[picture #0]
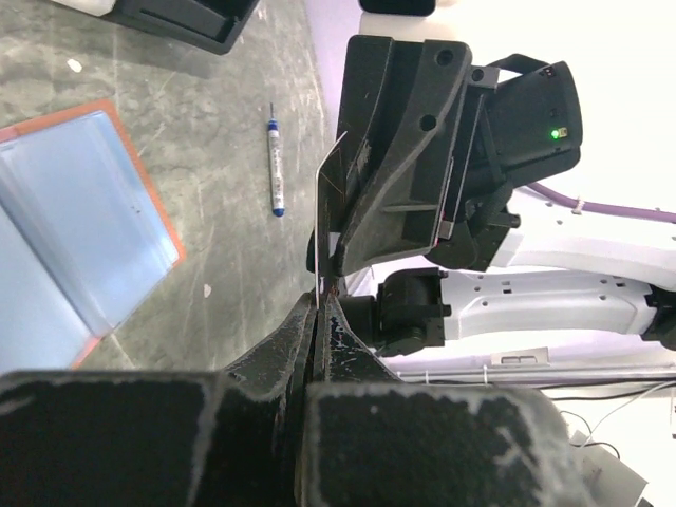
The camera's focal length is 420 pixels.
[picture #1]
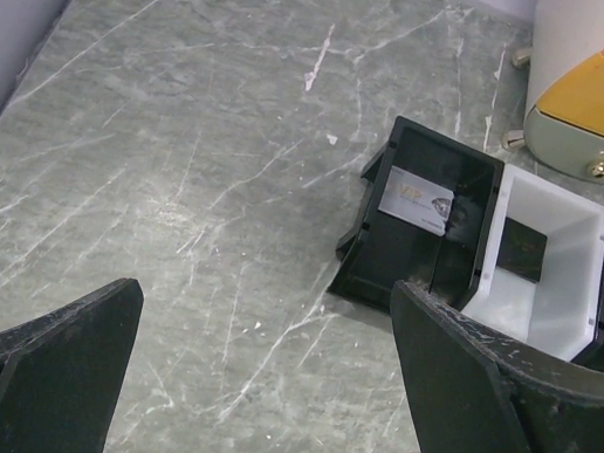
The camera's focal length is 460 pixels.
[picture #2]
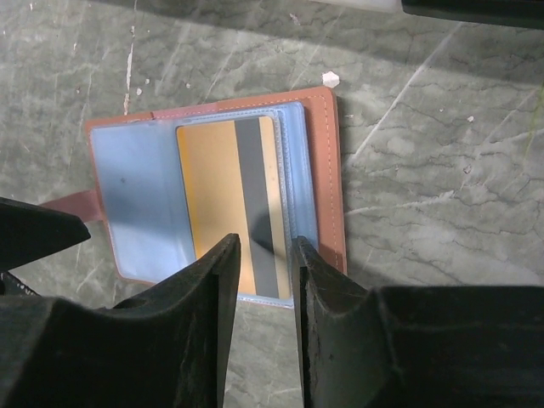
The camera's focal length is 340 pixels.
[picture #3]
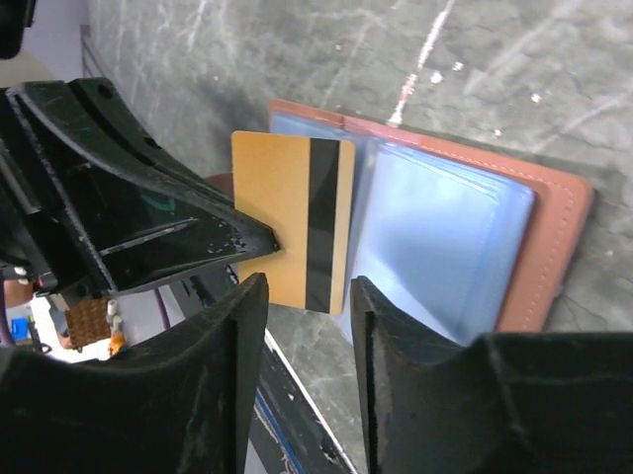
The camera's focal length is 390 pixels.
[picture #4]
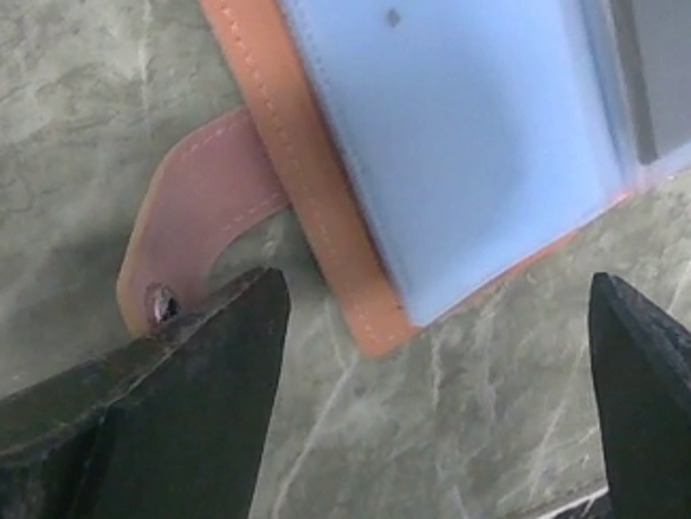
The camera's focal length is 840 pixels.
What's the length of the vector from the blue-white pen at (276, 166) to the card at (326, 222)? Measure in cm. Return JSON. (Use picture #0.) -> {"estimate_cm": 29.2}
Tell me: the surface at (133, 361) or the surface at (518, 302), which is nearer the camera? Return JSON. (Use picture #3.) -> {"estimate": "surface at (133, 361)"}
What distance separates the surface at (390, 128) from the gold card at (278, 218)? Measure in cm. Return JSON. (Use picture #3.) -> {"estimate_cm": 6.3}
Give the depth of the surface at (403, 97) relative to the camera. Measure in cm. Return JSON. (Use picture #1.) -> {"estimate_cm": 55.9}
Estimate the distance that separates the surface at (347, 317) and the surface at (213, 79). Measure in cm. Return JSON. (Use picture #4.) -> {"estimate_cm": 5.6}
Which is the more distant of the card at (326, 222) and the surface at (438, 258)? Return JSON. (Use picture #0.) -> {"estimate": "surface at (438, 258)"}
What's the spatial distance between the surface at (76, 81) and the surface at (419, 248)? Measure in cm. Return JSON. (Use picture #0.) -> {"estimate_cm": 20.2}
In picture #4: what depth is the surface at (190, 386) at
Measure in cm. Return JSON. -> {"estimate_cm": 10.3}
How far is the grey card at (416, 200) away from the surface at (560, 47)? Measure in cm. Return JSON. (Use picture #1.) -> {"estimate_cm": 20.1}
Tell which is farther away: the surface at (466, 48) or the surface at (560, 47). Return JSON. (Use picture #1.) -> {"estimate": "surface at (466, 48)"}
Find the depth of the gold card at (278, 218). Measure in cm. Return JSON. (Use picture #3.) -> {"estimate_cm": 17.7}
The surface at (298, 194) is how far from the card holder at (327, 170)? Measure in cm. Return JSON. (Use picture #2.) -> {"estimate_cm": 1.6}
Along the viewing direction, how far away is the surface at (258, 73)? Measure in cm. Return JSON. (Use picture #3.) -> {"estimate_cm": 22.1}
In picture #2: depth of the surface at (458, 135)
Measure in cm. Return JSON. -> {"estimate_cm": 12.2}
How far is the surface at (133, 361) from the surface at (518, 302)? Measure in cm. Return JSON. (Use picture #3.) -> {"estimate_cm": 10.5}
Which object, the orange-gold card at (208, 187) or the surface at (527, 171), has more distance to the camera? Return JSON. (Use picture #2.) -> {"estimate": "orange-gold card at (208, 187)"}
